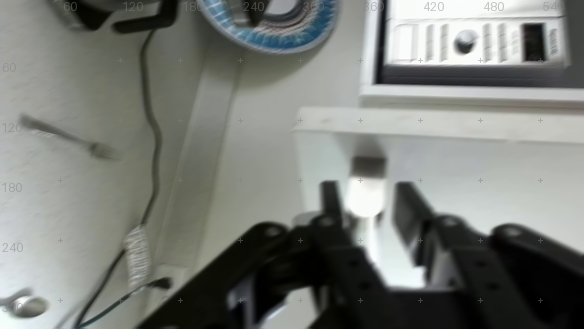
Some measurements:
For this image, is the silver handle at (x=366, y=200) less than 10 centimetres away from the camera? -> no
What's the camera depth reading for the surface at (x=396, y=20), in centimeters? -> around 58.9 centimetres
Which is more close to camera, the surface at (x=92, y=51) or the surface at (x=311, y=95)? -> the surface at (x=92, y=51)
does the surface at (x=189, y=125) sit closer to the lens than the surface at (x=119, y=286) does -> no
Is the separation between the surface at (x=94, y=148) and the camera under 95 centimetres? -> yes
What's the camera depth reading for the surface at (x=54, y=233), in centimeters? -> around 62.3 centimetres
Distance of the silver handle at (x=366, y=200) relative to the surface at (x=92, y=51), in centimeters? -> around 68.1 centimetres
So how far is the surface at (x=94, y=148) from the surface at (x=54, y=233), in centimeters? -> around 16.5 centimetres
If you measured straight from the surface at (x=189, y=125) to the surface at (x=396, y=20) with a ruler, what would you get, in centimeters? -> around 62.8 centimetres
